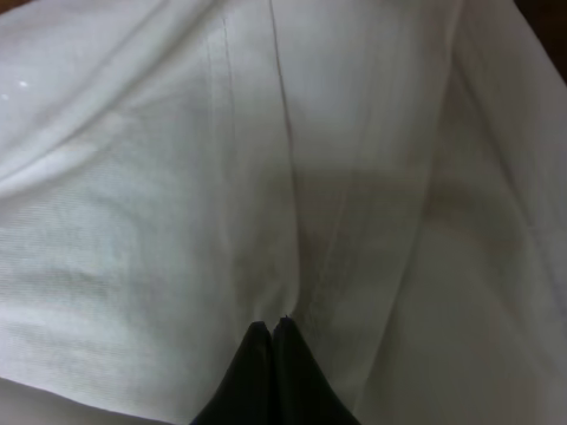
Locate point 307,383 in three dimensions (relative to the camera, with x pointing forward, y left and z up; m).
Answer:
(0.064, -0.004, -0.028)

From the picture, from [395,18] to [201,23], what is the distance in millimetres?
54

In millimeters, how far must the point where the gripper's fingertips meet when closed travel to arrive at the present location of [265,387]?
30

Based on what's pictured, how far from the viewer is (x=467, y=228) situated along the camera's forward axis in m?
0.102

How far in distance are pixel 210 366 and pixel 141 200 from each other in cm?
5.1

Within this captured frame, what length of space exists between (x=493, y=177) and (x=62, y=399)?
0.135 metres

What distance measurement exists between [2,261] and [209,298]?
6.4 centimetres

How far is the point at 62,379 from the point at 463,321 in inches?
4.47

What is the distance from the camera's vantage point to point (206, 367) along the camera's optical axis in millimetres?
106

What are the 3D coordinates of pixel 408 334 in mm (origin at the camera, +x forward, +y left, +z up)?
(101, -32, -32)

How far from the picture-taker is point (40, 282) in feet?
0.356

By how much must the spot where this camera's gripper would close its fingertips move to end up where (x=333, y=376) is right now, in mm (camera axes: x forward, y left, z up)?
(8, -17, -9)

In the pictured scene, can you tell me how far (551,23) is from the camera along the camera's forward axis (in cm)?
10.3

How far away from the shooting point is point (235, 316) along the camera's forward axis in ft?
0.347

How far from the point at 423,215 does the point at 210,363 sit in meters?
0.071

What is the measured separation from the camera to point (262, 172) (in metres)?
0.106

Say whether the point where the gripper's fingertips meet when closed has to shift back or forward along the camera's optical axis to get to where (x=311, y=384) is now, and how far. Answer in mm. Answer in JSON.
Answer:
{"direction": "back", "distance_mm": 31}

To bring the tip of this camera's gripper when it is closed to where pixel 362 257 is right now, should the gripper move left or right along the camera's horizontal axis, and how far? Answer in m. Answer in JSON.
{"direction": "right", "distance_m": 0.025}

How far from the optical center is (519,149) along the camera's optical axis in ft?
0.325

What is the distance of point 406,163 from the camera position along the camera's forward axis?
0.339 ft

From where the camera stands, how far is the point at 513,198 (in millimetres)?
99

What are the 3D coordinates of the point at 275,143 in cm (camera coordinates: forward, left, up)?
(10.6, 0.2, 1.9)
